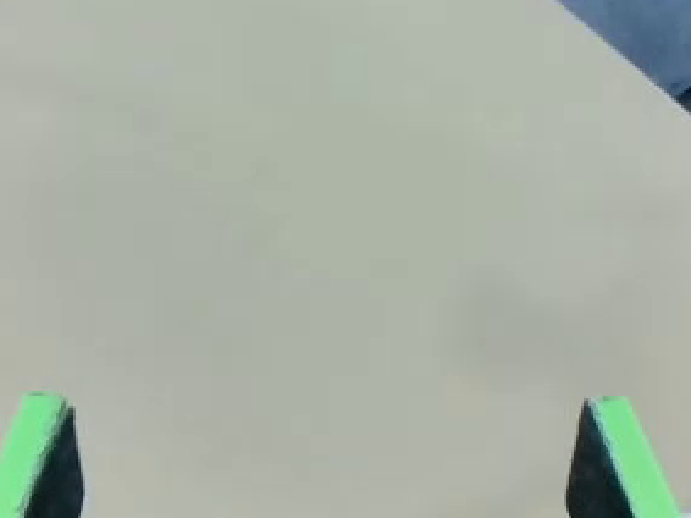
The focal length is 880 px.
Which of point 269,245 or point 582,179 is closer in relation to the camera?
point 269,245

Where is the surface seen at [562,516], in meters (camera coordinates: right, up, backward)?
(0.147, -0.177, -0.576)

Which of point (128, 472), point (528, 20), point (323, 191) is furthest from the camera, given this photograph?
point (528, 20)

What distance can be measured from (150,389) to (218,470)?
6.6 centimetres

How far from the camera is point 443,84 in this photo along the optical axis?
603 millimetres

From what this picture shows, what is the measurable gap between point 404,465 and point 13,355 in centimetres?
25.7

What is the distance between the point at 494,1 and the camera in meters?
0.621

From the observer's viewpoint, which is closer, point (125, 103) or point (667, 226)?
point (125, 103)

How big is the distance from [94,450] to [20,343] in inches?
3.19

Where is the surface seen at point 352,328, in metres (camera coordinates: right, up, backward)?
(0.005, -0.045, -0.568)

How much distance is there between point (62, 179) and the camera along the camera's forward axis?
0.548 m

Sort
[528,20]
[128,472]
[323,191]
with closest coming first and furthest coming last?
[128,472] → [323,191] → [528,20]

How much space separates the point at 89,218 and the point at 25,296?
65 mm

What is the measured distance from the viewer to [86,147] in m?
0.553

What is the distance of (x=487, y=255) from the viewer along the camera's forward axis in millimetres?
591

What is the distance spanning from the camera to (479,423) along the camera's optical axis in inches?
22.62

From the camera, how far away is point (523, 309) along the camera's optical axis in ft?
1.938

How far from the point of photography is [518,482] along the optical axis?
57.4 centimetres

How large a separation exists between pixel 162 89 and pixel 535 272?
279mm

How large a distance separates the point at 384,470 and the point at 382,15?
0.308 m

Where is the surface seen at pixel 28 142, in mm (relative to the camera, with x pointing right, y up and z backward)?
(-206, 72, -547)

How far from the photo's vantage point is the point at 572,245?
0.603m
